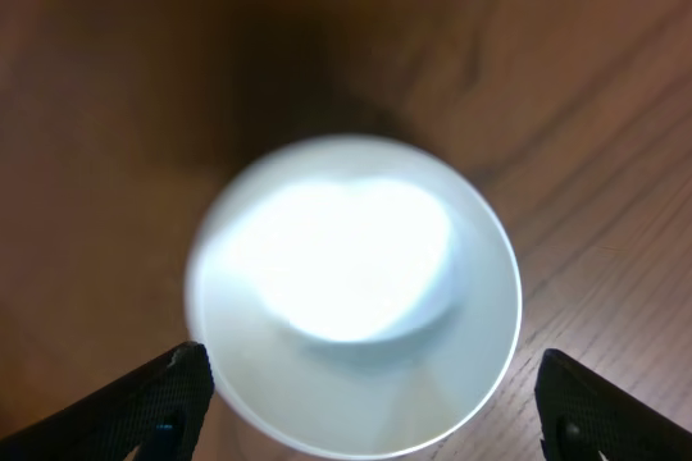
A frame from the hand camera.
**After going 10 centimetres forward, am I still short of the white bowl at (359, 397)? (Y/N)**
N.

**Quick one: lateral offset from the jaws to the white bowl at (359, 397)?**
0.4 centimetres left.

